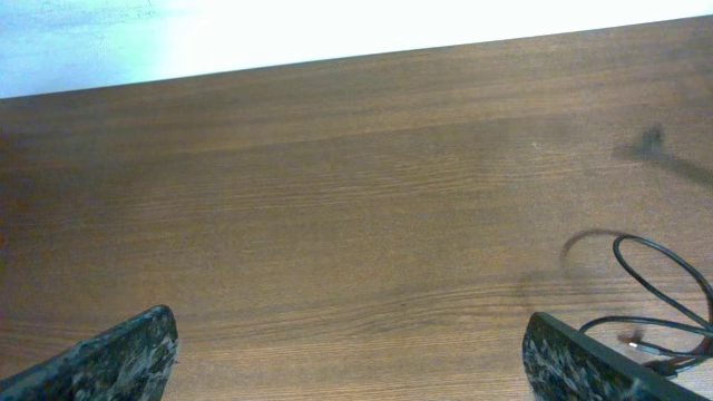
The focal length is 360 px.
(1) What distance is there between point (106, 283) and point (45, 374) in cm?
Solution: 51.6cm
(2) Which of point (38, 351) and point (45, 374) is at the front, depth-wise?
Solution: point (45, 374)
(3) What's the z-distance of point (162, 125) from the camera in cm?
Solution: 57.0cm
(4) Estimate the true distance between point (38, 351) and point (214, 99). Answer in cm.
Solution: 41.4cm
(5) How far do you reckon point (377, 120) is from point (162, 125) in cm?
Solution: 34.0cm
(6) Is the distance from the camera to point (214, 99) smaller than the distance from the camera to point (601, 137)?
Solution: no
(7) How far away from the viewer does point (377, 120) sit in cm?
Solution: 54.2cm
